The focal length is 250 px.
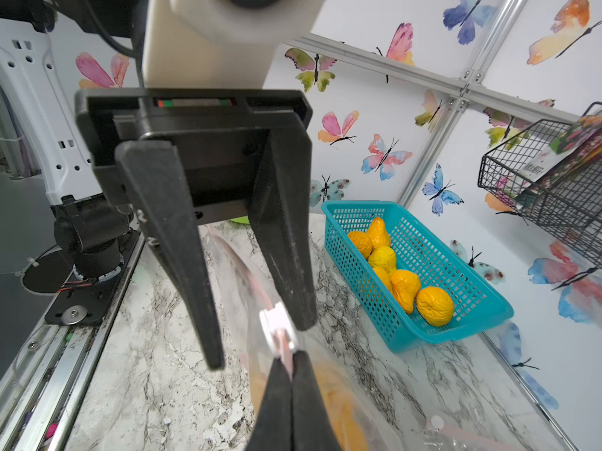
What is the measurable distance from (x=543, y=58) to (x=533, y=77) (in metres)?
0.03

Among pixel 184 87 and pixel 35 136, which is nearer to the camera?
pixel 184 87

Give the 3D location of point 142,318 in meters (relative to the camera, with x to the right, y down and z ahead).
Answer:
(-0.251, 0.138, 0.382)

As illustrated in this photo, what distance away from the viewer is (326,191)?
0.80m

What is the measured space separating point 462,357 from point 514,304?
171 mm

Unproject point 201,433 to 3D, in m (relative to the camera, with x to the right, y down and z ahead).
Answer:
(-0.122, 0.237, 0.302)

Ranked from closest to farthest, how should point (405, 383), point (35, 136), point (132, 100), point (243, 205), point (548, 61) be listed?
1. point (132, 100)
2. point (243, 205)
3. point (35, 136)
4. point (405, 383)
5. point (548, 61)

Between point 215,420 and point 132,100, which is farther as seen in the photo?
point 215,420

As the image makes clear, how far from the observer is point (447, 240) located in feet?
2.36

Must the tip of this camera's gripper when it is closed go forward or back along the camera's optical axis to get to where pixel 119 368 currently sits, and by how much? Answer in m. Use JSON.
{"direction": "forward", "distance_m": 0.229}

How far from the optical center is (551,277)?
1.681 ft

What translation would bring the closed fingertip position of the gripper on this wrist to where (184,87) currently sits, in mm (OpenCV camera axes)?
(-44, -105, 8)

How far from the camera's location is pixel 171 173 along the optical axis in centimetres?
7.7

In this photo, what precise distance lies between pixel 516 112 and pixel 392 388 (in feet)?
1.85

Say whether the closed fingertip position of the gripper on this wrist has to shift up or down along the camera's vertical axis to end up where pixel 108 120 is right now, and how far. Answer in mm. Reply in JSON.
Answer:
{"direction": "up", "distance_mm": 84}

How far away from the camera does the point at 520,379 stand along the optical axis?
0.53m

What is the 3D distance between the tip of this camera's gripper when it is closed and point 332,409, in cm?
17.7

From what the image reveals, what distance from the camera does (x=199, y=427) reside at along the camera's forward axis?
0.30m

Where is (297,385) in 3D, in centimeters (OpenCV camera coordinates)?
(-0.2, 4.5, 7.6)

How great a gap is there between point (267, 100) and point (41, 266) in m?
0.51

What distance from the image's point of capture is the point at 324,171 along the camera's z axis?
0.76 m

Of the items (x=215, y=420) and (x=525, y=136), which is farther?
(x=525, y=136)

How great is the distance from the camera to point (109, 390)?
30.5cm

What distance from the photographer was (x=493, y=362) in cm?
52.1

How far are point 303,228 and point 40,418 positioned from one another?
1.289ft

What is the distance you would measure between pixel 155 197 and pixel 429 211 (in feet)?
2.69

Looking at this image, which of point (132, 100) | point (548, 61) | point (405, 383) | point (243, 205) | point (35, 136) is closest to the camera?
point (132, 100)
